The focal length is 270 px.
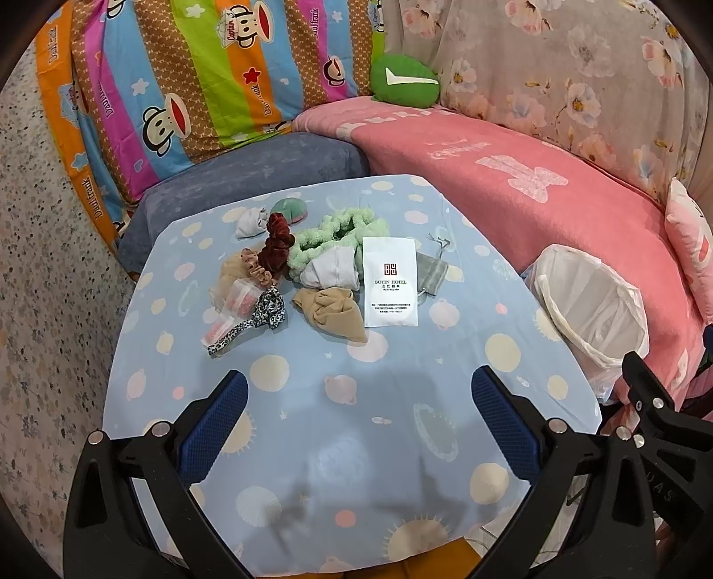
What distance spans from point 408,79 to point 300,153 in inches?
29.56

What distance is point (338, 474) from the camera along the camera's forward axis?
0.22 m

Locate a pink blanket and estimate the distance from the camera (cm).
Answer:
(535, 196), 49.3 cm

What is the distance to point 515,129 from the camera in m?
0.91

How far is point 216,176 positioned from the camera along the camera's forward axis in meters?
0.74

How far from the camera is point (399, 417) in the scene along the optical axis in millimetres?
261

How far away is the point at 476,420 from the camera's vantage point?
0.820 ft

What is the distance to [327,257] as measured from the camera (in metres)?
0.33

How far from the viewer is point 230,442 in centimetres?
23.9

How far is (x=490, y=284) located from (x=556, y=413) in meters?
0.21

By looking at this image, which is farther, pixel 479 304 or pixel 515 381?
pixel 479 304

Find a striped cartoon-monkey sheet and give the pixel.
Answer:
(187, 80)

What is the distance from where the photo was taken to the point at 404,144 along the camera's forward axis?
695mm

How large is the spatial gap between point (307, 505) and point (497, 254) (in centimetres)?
45.2

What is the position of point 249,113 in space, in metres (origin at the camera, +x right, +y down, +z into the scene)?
(-0.411, -0.668, 0.830)

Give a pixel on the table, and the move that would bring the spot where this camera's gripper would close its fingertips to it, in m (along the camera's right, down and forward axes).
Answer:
[312,446], offset (-0.045, 0.124, 0.112)

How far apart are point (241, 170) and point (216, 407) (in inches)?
33.63

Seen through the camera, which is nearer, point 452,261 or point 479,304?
point 479,304

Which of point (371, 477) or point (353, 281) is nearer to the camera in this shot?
point (371, 477)

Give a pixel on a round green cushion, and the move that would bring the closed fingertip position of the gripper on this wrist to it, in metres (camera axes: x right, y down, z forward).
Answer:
[404,81], offset (0.230, -1.037, 0.903)

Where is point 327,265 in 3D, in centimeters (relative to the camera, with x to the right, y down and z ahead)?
(-3.6, -2.9, 32.7)
